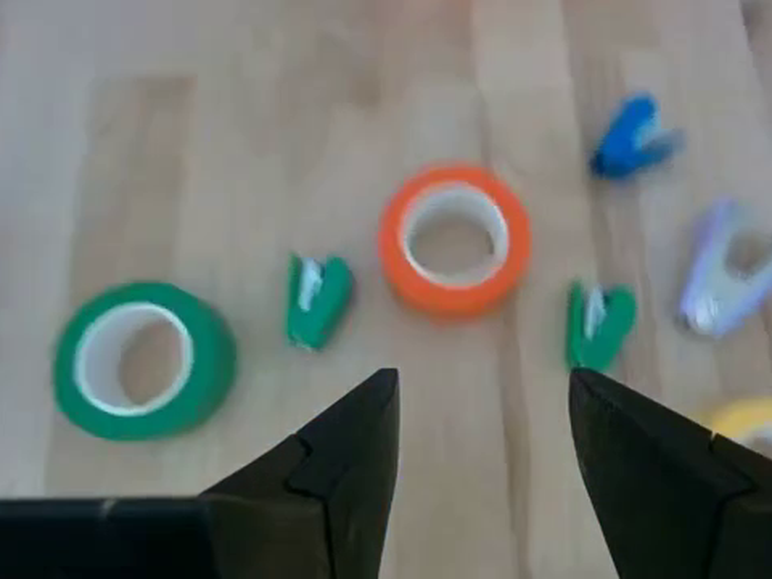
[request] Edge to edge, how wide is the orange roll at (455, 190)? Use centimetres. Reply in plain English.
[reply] The real width of the orange roll at (455, 190) is roughly 6.1 centimetres.
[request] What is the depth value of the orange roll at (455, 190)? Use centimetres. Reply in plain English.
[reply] Seen from the camera, the orange roll at (455, 190) lies at a depth of 21.3 centimetres.
